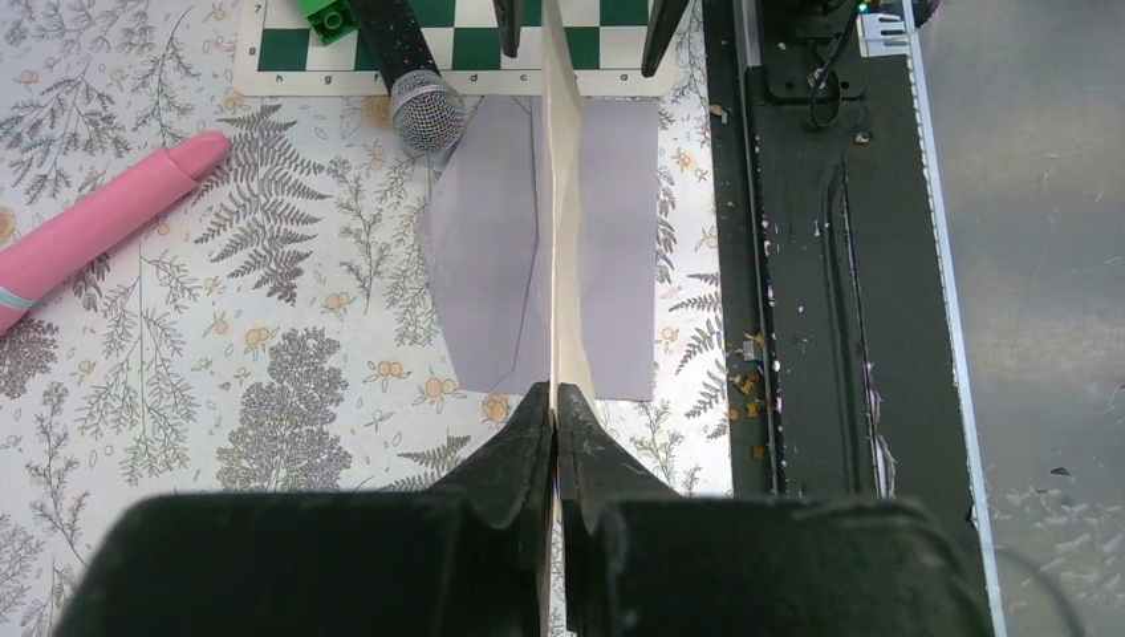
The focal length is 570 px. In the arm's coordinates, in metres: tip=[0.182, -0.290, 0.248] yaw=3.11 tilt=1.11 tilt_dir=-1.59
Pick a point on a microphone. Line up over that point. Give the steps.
Microphone: at (427, 105)
Spot straight below the gripper: (571, 434)
Error right in the picture ≈ -0.093 m
Error up in the picture ≈ 0.210 m
Picture right, in the arm's axes = (cos(yaw), sin(yaw)) = (cos(3.11), sin(3.11)) = (-1.000, 0.032)
Picture up, in the arm's axes = (-sin(yaw), cos(yaw)) = (-0.032, -1.000)
Move = error right * picture right + error up * picture up = -0.093 * (-1.000, 0.032) + 0.210 * (-0.032, -1.000) = (0.086, -0.213) m
Target = tip + move = (0.182, -0.290) + (0.086, -0.213) = (0.268, -0.503) m
Length of the move = sqrt(0.086^2 + (-0.213)^2) = 0.230 m
Lined up before moving (within 0.02 m)? 0.230 >= 0.02, so no
